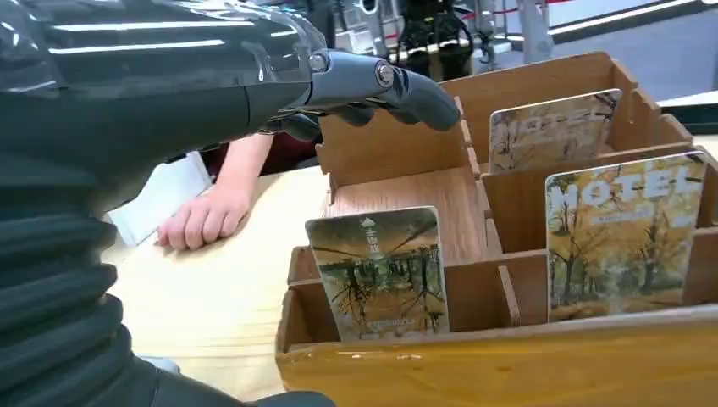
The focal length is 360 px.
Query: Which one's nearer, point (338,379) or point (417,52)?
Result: Going with point (338,379).
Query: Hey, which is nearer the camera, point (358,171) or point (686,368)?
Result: Point (686,368) is closer to the camera.
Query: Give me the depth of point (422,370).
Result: Close to 144 mm.
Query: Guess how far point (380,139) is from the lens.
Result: Approximately 254 mm.
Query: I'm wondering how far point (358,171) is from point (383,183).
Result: I'd say 20 mm.
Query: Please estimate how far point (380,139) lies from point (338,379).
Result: Looks like 159 mm.
